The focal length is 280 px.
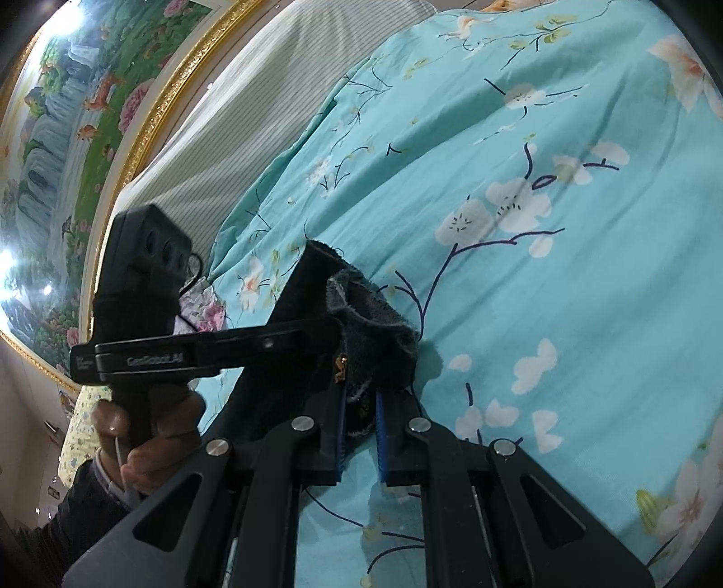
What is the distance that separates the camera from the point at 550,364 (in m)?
0.071

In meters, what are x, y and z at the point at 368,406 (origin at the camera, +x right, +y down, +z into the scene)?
(0.004, 0.044, 0.110)

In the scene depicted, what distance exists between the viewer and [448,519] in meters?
0.043

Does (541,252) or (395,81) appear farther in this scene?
(395,81)

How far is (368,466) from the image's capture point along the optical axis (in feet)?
0.355

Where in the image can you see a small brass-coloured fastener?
(339,367)

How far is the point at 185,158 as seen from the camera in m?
0.462

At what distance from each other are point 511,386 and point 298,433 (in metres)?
0.069

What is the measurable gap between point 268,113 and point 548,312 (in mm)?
607

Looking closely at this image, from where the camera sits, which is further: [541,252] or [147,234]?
[147,234]

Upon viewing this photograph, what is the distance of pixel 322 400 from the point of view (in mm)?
95

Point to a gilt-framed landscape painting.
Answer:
[68,135]

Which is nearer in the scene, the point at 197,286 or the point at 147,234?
the point at 147,234

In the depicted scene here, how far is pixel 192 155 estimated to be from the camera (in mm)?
463

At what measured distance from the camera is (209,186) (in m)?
0.504

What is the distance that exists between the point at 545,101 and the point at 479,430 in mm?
188

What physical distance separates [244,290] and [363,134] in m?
0.309

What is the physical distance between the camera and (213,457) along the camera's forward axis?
0.060 m

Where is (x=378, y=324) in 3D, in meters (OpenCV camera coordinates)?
(0.007, 0.010, 0.107)
